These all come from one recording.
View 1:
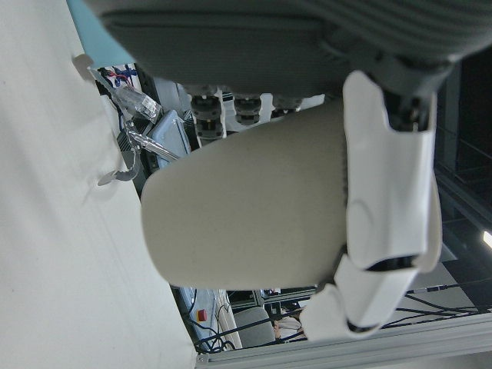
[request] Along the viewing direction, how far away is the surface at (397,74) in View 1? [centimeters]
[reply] 7
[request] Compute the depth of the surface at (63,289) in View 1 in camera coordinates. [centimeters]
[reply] 33
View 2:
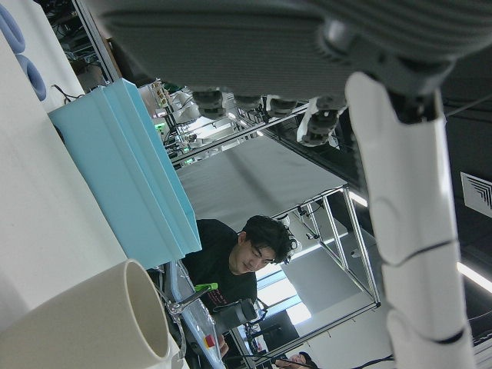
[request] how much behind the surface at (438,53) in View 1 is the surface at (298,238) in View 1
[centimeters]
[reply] 4
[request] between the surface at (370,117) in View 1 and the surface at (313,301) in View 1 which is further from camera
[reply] surface at (313,301) in View 1
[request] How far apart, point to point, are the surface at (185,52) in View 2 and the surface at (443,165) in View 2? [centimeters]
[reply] 6
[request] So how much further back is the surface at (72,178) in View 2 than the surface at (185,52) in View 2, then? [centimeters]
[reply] 44
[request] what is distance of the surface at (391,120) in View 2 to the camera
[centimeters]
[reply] 7
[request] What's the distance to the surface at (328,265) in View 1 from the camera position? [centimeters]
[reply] 10
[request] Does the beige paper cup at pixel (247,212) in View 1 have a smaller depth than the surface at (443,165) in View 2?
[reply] nope
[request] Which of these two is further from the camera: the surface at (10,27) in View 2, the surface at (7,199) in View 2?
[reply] surface at (10,27) in View 2
